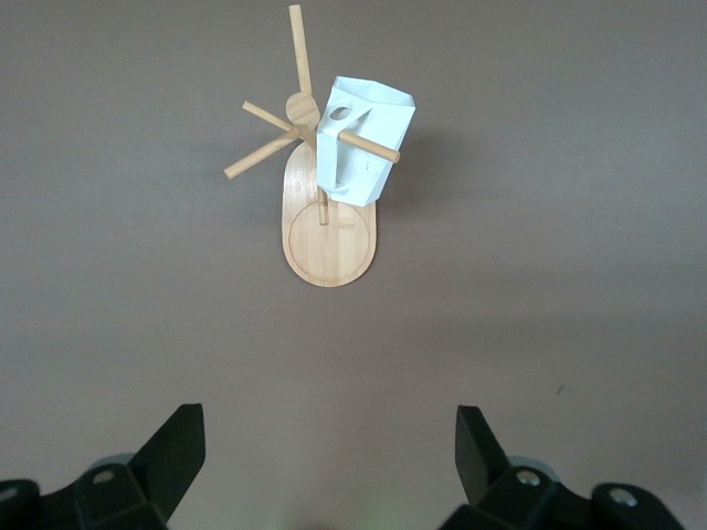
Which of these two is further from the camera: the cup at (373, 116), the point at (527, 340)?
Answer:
the point at (527, 340)
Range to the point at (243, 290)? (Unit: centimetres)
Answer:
about 65.1 cm
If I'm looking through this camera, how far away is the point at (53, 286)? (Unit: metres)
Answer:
about 0.652 m
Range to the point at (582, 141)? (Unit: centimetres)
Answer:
about 61.7 cm
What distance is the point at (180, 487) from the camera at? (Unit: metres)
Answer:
about 0.130 m
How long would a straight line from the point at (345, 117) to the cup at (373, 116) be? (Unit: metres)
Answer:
about 0.029 m
